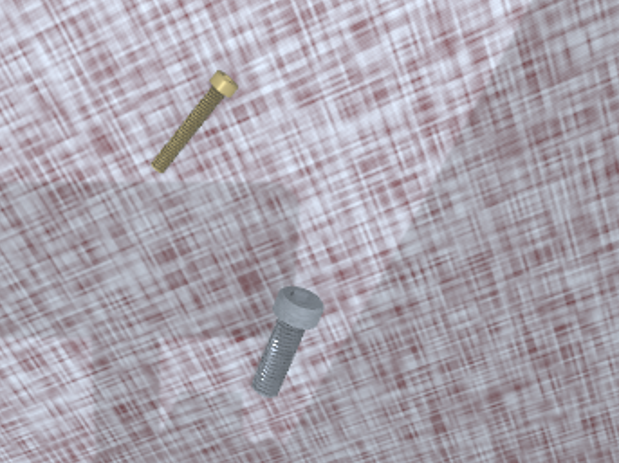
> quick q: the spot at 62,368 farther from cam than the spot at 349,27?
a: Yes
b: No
a
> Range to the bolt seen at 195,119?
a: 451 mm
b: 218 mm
b
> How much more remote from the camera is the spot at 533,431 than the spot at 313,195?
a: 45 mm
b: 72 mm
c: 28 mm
a
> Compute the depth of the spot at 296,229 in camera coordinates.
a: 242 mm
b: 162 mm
a
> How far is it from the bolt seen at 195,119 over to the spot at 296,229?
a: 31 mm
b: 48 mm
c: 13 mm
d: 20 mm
b
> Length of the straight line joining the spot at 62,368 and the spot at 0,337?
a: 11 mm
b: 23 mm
b
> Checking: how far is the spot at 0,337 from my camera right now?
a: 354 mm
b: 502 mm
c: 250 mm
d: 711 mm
c
